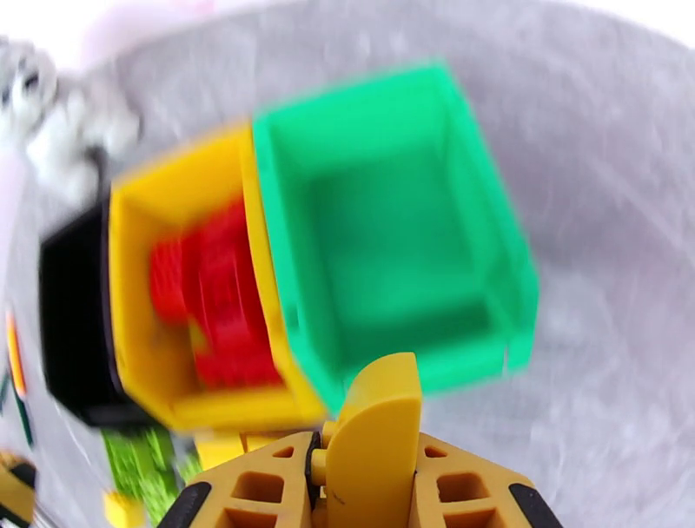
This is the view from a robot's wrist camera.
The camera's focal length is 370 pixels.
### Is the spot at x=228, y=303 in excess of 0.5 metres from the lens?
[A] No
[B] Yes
[A]

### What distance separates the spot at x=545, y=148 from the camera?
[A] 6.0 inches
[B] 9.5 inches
[B]

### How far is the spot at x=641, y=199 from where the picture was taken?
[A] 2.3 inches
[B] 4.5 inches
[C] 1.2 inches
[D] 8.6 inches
[D]

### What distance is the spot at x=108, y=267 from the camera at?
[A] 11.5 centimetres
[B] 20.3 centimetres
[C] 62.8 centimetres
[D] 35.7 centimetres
[B]

